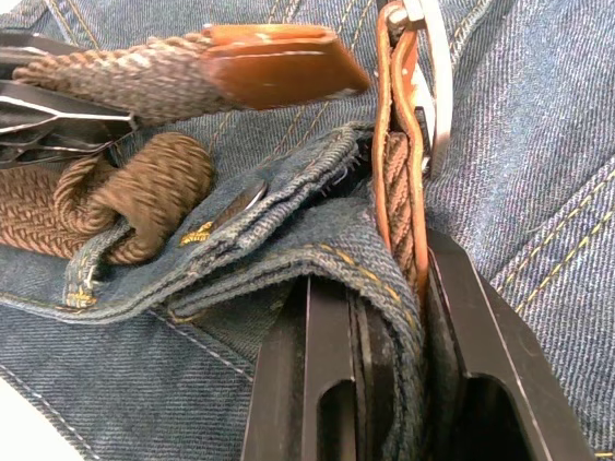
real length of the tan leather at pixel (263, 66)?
0.035 m
